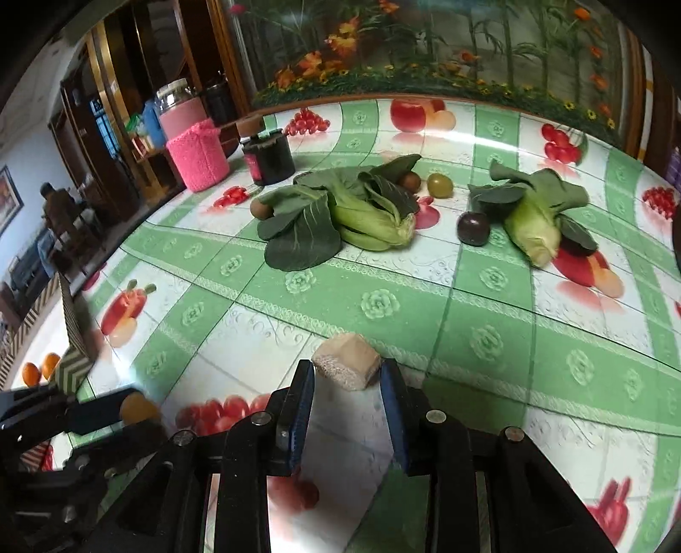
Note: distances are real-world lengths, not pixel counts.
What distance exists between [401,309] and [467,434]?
0.093 metres

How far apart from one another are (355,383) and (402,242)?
103 millimetres

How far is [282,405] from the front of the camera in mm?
87

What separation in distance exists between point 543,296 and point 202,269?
0.272 metres

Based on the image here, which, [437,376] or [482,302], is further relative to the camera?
[482,302]

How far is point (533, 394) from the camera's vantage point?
106 mm

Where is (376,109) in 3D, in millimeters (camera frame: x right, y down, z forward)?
(48, -274, 295)

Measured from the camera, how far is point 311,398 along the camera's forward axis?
0.105 metres

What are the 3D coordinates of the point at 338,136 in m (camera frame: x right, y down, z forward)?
(-0.006, -0.251, 0.339)

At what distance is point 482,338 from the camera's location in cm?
13.2

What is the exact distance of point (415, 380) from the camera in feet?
0.409

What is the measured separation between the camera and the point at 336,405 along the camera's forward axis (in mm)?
123

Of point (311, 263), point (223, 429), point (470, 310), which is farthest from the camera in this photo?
point (311, 263)

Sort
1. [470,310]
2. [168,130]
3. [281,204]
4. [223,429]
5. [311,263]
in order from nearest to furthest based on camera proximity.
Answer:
1. [223,429]
2. [470,310]
3. [311,263]
4. [281,204]
5. [168,130]

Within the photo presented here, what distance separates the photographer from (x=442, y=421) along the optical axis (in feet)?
0.245

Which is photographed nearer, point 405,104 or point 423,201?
point 423,201

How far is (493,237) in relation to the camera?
182mm

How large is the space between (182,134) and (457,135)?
372 millimetres

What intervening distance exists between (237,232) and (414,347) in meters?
0.196

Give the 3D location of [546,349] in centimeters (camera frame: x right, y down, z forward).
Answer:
(12.0, 2.7, 11.9)

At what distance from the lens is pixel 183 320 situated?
0.573 ft

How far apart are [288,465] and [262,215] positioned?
0.718 feet
